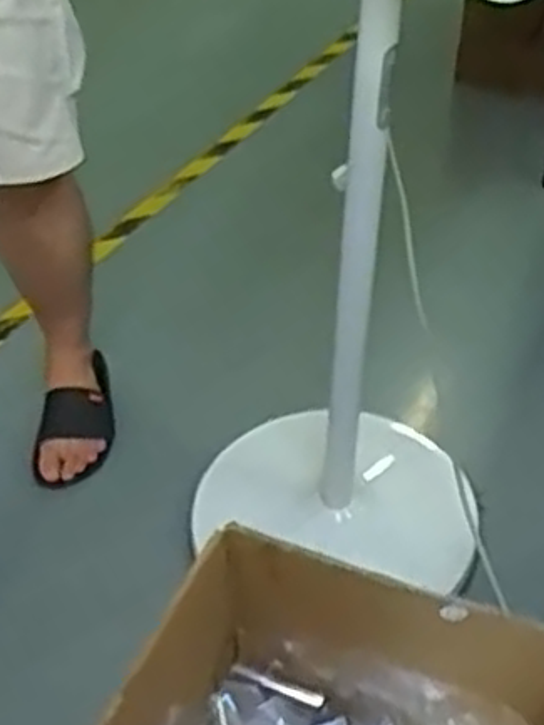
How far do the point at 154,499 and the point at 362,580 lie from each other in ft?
1.778

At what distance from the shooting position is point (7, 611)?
4.368ft

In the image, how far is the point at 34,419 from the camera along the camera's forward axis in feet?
4.680

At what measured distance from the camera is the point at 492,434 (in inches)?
55.19

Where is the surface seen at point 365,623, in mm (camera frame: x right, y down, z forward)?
(85, 228, 933)

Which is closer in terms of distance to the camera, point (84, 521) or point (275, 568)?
point (275, 568)

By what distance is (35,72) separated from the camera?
950 millimetres

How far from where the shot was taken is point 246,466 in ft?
4.571

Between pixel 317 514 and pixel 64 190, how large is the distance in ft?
1.685

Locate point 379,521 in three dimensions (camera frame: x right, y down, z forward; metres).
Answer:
(0.137, 0.197, 1.309)

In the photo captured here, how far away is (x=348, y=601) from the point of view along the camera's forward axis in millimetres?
923

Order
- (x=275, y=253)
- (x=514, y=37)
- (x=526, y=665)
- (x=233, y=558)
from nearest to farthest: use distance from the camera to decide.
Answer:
1. (x=526, y=665)
2. (x=233, y=558)
3. (x=275, y=253)
4. (x=514, y=37)

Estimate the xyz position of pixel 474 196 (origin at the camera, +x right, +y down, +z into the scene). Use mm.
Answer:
(411, -335, 2005)

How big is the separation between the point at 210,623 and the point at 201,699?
69mm

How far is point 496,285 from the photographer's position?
1703 millimetres

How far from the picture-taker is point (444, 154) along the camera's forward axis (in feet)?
7.245

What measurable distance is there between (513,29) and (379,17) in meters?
1.361

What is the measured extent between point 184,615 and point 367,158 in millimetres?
453

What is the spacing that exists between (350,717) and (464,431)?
0.506 meters

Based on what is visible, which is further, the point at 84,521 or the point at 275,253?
the point at 275,253

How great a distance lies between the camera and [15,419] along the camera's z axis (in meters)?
1.433

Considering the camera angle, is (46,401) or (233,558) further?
(46,401)

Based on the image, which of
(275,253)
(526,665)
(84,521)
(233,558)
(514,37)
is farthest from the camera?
(514,37)
